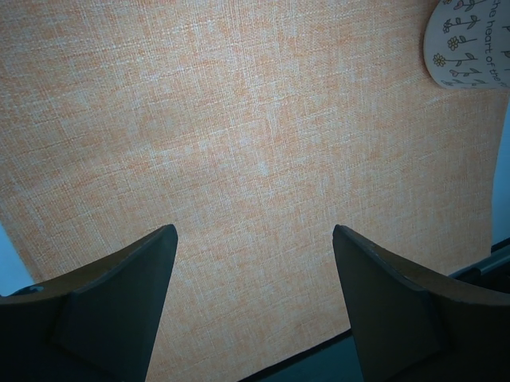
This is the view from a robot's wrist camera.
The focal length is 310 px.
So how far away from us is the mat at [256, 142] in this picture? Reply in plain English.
From the viewpoint of this photo, the mat at [256, 142] is 0.245 m away.
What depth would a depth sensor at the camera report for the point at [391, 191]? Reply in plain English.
The picture puts the point at [391, 191] at a depth of 0.311 m.
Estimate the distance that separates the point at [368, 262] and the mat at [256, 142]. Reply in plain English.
Going straight from the point at [368, 262] to the mat at [256, 142] covers 0.160 m.
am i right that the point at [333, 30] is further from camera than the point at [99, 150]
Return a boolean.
true
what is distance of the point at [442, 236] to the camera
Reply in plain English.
The camera depth at the point at [442, 236] is 0.360 m.
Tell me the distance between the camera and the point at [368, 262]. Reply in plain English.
The point at [368, 262] lies at roughly 0.103 m from the camera.
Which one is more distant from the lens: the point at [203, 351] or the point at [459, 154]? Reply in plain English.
Of the point at [203, 351] and the point at [459, 154], the more distant from the viewpoint is the point at [459, 154].
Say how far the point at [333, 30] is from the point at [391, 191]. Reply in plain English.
The point at [391, 191] lies at a distance from the point at [333, 30] of about 0.161 m.
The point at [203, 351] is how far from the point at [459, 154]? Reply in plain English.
The vector from the point at [459, 154] to the point at [203, 351] has a length of 0.327 m.
